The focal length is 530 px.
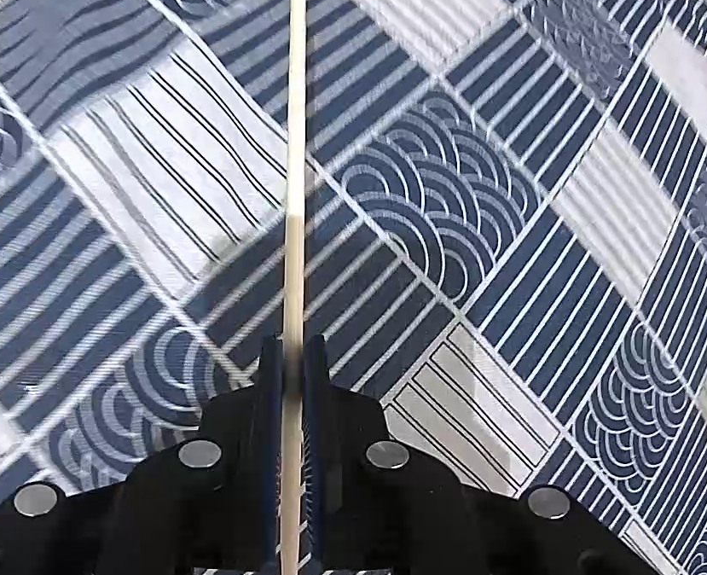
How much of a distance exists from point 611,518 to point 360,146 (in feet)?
0.707

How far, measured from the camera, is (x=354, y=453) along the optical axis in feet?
0.253

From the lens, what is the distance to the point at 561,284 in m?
0.226

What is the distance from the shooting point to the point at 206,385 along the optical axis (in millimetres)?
171

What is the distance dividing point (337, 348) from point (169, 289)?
6.3cm

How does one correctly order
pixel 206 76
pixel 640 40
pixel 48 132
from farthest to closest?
pixel 640 40, pixel 206 76, pixel 48 132

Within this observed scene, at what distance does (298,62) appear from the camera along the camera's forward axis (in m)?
0.193

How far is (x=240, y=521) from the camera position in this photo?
6.7 cm

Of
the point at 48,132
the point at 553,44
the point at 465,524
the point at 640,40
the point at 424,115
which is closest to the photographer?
the point at 465,524

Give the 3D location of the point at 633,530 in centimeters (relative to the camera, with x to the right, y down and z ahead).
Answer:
(14.9, 13.0, 22.7)

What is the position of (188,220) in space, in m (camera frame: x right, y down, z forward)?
(-0.057, -0.023, 0.176)

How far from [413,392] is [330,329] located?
40 mm

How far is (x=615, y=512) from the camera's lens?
8.81 inches

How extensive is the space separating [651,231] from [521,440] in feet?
0.449

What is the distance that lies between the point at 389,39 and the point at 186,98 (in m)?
0.095

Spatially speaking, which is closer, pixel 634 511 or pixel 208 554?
pixel 208 554

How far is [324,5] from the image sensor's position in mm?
207

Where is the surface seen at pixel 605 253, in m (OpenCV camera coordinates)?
(0.125, -0.013, 0.239)

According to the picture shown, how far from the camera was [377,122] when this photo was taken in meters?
0.206

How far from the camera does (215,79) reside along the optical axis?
7.31 inches

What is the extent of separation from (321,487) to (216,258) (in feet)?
0.399

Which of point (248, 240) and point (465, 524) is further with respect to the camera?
point (248, 240)
